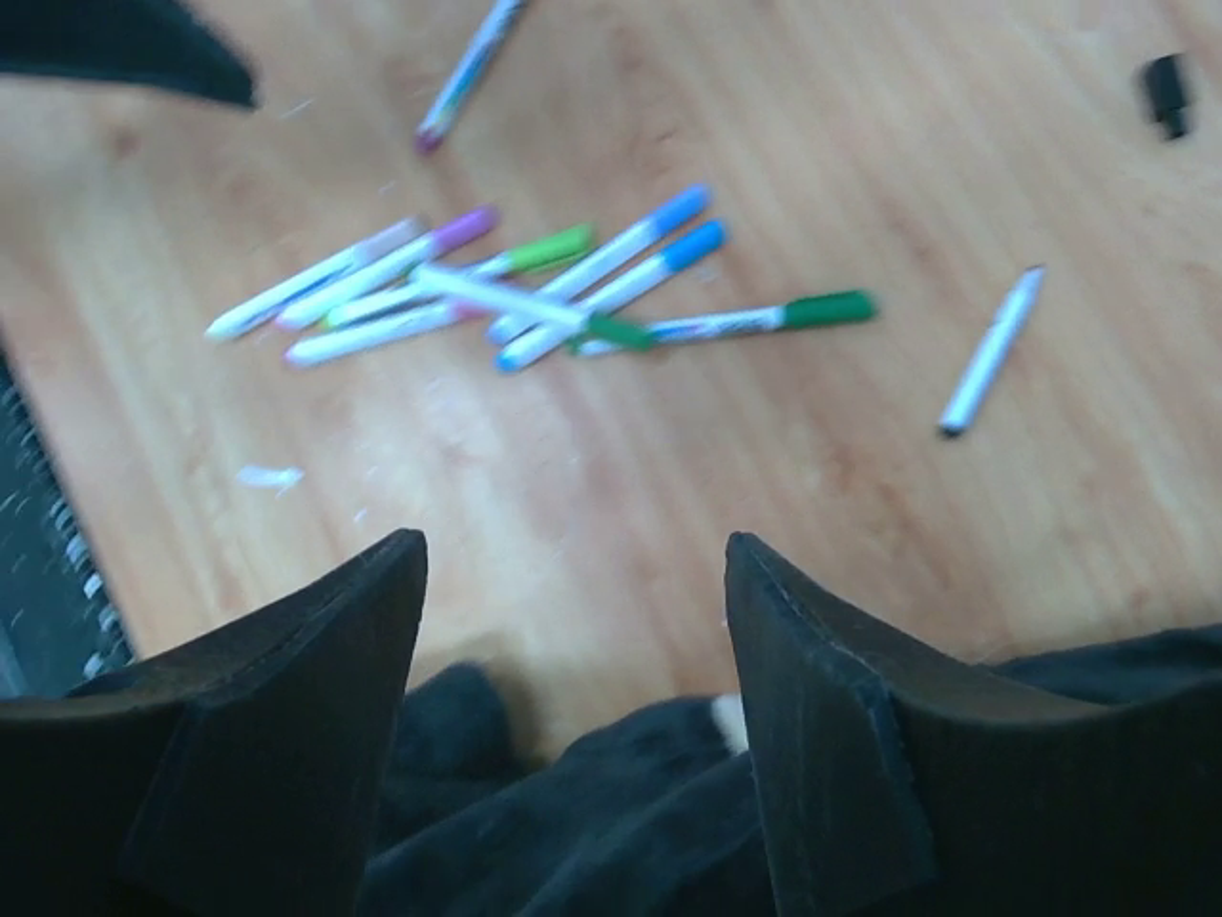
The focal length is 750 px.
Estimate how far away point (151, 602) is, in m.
0.391
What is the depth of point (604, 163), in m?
0.365
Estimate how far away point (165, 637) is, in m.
0.389
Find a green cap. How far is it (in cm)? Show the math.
Location: (537, 256)
Opposite edges: (513, 264), (595, 234)
Size in pixels = √((595 − 513)² + (264 − 234)²) = 87 px
Real size ≈ 4.2 cm
Depth = focal length × real size / size in pixels = 750 × 4.2 / 87 = 36.2 cm
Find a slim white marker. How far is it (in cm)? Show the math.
Location: (1012, 316)
Opposite edges: (947, 436), (1038, 266)
Size in pixels = √((1038 − 947)² + (436 − 266)²) = 193 px
Real size ≈ 8.6 cm
Depth = focal length × real size / size in pixels = 750 × 8.6 / 193 = 33.4 cm
